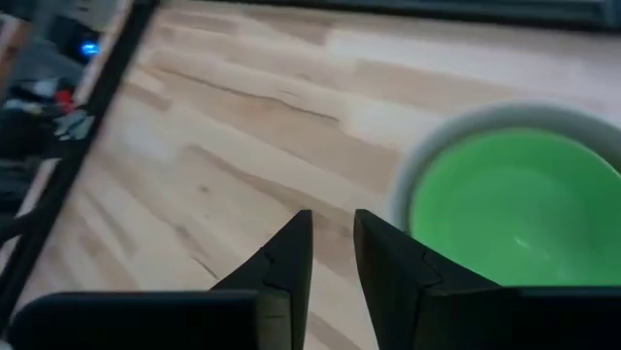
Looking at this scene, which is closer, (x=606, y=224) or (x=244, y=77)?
(x=606, y=224)

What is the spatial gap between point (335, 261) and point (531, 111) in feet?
0.673

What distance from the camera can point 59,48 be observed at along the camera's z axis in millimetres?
1873

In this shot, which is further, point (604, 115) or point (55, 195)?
point (55, 195)

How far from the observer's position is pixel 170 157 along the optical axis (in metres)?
0.493

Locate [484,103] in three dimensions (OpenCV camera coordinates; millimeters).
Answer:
(154, -61, 277)

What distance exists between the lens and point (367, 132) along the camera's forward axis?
329mm

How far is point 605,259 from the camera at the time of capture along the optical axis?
0.181m

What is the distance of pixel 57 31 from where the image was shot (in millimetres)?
1890

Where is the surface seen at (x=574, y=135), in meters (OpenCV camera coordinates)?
(0.160, -0.023, 0.188)

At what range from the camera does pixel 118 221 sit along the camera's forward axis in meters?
0.523

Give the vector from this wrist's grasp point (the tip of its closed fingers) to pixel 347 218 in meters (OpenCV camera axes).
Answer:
(0.027, 0.026, 0.208)

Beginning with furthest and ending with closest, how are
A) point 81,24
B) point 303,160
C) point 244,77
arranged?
point 81,24 > point 244,77 > point 303,160

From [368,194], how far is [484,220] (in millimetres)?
106

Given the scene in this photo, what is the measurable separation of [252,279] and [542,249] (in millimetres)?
237

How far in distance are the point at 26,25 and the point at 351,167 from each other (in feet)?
5.092

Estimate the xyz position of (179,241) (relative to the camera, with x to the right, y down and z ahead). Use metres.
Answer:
(-0.181, 0.094, 0.435)

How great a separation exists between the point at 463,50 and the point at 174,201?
1.353 ft

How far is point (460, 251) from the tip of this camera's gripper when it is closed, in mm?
165

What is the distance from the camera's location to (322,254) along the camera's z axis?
0.321 m

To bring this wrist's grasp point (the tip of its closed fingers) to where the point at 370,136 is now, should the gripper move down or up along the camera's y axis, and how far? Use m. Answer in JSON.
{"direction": "up", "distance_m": 0.056}

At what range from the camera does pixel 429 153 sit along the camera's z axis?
22.1 centimetres

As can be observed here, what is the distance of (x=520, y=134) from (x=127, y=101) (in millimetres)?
646

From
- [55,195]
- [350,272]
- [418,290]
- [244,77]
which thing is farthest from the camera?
[55,195]

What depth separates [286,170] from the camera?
37.0 cm

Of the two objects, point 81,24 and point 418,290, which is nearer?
point 418,290

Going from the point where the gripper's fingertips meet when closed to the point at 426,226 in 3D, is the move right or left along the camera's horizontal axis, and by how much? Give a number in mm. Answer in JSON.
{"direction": "right", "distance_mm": 72}
